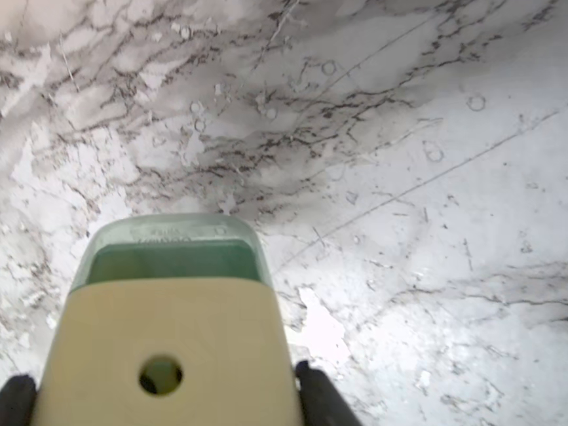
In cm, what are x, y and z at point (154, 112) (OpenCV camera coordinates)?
(-6.3, -4.6, 20.3)

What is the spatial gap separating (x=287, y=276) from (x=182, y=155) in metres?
0.072

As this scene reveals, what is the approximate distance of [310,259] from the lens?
0.695 feet

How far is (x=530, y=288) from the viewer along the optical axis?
20.5 cm

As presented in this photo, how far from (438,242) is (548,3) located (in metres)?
0.089

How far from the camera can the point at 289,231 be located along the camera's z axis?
0.690 ft

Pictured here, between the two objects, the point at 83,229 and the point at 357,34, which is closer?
the point at 357,34

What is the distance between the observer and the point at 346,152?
7.86 inches

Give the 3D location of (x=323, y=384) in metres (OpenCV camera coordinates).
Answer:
(0.006, 0.031, 0.097)

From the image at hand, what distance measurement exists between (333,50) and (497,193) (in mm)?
80

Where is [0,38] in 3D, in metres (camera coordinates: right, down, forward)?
(-0.153, -0.088, 0.202)

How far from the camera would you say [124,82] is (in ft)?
0.661

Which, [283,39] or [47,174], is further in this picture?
[47,174]

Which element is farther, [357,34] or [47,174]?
[47,174]

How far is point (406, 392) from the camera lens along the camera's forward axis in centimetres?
22.1

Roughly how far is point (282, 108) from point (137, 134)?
72 millimetres

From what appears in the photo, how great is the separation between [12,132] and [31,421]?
186mm

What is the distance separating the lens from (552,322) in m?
0.207

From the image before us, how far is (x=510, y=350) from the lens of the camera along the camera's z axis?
21.2 cm

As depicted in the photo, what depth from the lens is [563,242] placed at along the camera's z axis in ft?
0.655

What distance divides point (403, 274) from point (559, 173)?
64mm
